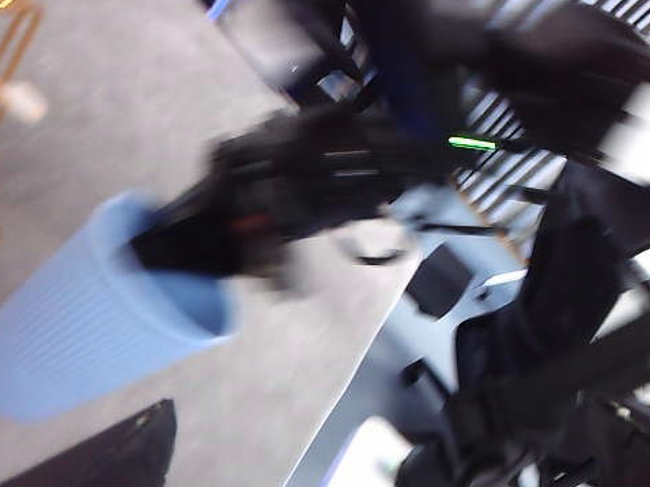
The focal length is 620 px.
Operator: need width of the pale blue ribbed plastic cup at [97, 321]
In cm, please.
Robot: 7.2cm.
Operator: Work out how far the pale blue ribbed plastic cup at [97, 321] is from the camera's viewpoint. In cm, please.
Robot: 28.5cm.
